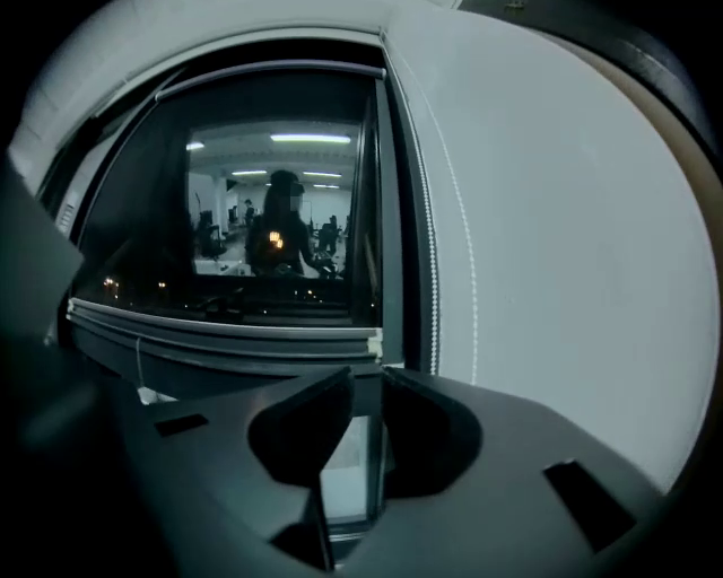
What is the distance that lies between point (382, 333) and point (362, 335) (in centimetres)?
2.7

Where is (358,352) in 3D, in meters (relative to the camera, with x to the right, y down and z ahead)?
(-0.006, 0.087, 0.216)

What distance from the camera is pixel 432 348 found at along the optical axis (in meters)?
0.198

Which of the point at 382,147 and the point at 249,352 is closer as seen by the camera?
the point at 249,352

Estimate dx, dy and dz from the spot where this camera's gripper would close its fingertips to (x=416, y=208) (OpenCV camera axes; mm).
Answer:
(83, -166, 120)

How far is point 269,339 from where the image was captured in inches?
7.64

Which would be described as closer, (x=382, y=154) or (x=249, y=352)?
(x=249, y=352)

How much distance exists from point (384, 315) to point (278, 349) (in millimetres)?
142

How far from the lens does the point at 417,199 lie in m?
0.229

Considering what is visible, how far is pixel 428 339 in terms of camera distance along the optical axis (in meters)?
0.200

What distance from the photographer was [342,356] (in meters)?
0.211

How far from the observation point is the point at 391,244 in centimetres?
23.7

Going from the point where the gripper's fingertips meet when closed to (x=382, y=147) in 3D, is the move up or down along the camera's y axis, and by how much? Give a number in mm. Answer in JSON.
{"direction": "up", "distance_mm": 310}

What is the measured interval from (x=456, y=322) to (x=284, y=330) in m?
0.205

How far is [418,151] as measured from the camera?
0.246m

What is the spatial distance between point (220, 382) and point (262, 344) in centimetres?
7.9

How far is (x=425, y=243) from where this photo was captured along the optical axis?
0.219 meters

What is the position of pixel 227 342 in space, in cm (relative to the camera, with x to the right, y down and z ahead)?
(-17.1, 7.1, 17.8)

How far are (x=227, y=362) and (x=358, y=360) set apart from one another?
16.9 centimetres

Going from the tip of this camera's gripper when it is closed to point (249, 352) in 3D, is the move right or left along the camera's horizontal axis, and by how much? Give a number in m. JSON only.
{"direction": "left", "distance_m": 0.134}

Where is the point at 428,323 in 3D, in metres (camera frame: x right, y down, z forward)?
(0.082, 0.046, 0.203)

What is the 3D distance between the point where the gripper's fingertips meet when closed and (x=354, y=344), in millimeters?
116

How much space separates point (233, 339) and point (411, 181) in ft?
1.104

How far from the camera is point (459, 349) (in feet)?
0.547
